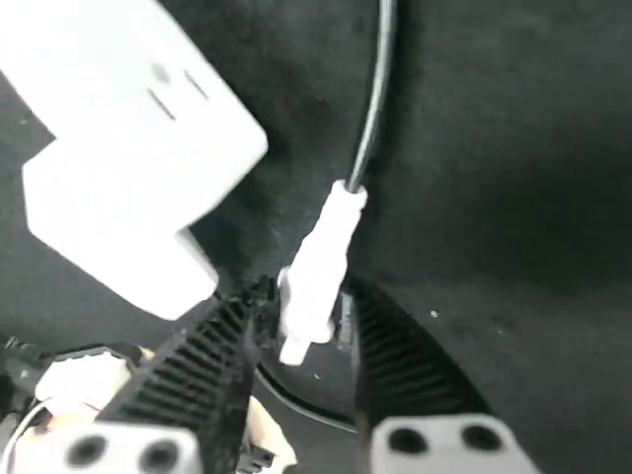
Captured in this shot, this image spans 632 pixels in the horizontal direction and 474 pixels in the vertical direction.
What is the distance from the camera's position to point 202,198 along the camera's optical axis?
9.5 centimetres

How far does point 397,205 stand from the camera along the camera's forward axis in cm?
11.3

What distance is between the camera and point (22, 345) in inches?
8.91

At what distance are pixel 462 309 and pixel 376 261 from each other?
0.030 metres

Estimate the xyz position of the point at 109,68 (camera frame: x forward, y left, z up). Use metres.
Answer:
(0.083, 0.037, 0.030)

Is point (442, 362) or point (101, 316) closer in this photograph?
point (442, 362)

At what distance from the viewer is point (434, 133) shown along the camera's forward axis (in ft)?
0.323

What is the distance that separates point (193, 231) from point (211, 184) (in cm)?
4.9

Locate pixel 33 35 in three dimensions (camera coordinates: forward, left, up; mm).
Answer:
(77, 48, 34)

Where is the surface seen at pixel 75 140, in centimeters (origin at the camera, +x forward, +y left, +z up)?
(8.6, 4.5, 1.7)

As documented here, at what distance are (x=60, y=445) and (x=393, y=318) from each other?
7.1cm

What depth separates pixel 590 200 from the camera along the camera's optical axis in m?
0.101

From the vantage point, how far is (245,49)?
0.096 metres

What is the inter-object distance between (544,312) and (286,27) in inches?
3.96

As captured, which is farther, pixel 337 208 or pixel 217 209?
pixel 217 209

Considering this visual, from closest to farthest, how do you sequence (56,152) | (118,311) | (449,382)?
(449,382), (56,152), (118,311)

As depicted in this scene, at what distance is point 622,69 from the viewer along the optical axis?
8.3 cm

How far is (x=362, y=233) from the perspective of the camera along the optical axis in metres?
0.122

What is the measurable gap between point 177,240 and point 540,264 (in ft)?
0.303

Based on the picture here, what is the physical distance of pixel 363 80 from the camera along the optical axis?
3.74 inches

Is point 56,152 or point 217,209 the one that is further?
point 217,209

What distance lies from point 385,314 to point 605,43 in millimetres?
71

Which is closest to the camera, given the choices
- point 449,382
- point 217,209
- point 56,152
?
point 449,382
